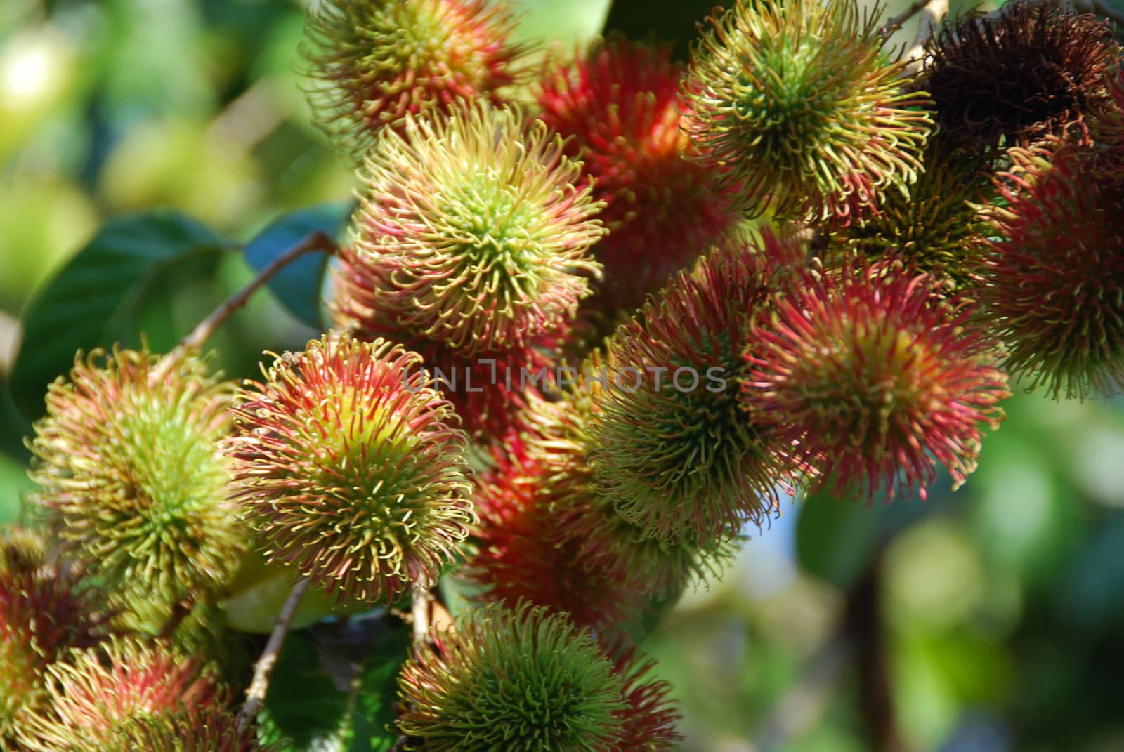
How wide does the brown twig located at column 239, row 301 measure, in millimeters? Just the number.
3

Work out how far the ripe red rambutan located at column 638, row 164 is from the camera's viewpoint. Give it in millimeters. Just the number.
369

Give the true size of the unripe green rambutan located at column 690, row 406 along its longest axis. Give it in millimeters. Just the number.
57

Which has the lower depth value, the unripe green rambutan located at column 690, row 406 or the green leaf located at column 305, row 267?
unripe green rambutan

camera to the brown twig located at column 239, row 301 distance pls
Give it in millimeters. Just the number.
388

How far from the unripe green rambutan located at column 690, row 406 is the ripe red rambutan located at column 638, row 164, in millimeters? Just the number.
71

